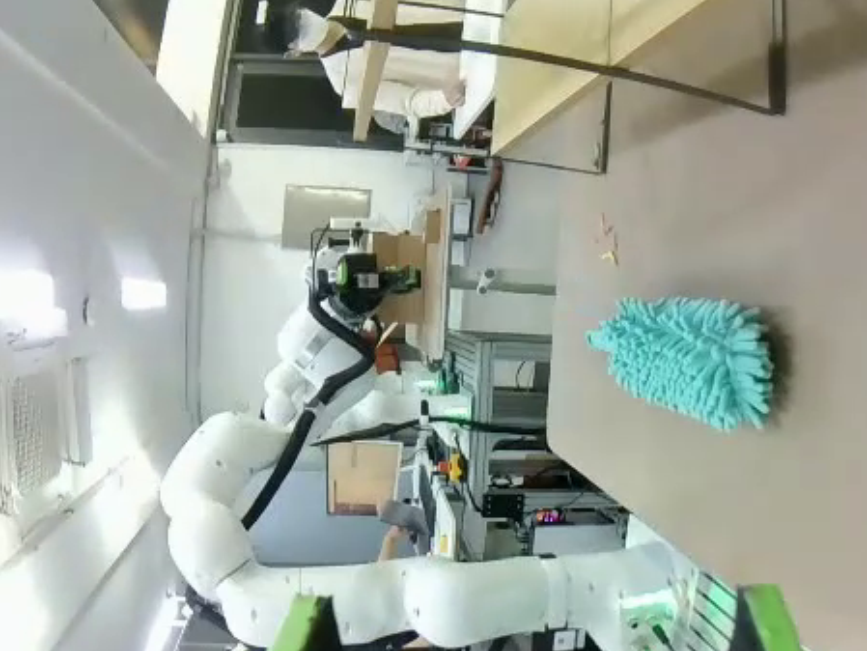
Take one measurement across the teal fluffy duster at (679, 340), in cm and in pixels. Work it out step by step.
True span: about 11.1 cm
Endpoints: (679, 298), (679, 412)
Span in pixels = 412 - 298 = 114 px
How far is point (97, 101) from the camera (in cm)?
334.8
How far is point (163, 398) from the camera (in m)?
5.02
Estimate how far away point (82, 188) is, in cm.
331.4
